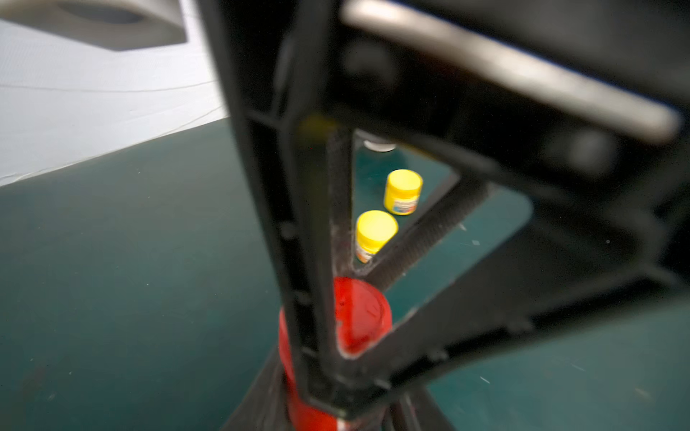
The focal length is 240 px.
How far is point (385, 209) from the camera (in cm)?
26.3
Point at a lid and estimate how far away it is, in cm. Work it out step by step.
Pixel: (403, 178)
Edge pixels: (387, 182), (422, 184)
Size in the image = √((422 − 387)² + (184 − 182)²) = 35 px
Physical size ≈ 3.3 cm
Depth = focal length × physical size / size in the image = 240 × 3.3 / 35 = 22.6 cm
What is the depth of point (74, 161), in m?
0.337
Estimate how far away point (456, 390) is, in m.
0.148
